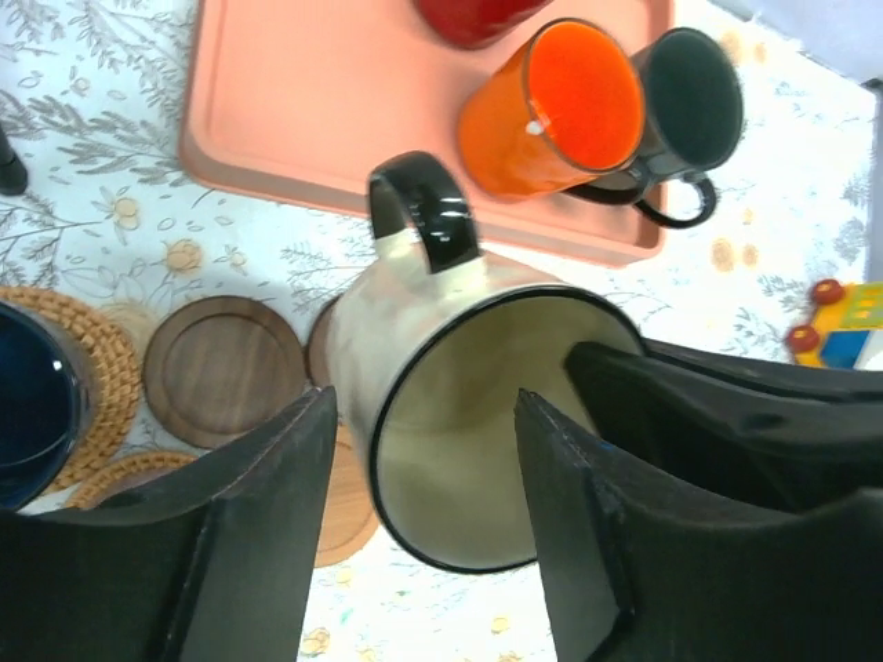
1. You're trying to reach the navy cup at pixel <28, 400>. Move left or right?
left
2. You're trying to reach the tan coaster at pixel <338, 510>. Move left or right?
left
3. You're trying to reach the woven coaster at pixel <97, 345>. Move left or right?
left
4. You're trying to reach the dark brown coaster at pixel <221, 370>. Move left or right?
left
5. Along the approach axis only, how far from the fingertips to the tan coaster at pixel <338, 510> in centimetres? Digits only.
5.1
